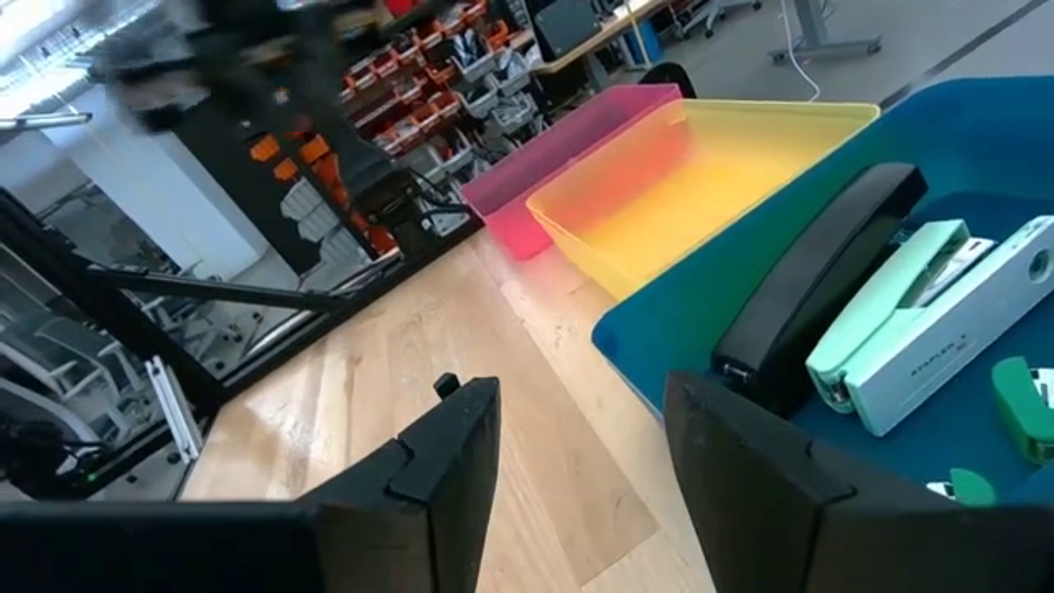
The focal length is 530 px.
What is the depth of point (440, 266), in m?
0.730
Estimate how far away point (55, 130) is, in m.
4.067
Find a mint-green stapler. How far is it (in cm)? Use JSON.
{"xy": [923, 322], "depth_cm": 22.2}
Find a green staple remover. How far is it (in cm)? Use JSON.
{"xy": [1028, 404], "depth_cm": 19.2}
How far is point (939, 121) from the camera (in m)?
0.307
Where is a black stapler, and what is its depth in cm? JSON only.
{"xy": [824, 262], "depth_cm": 26.2}
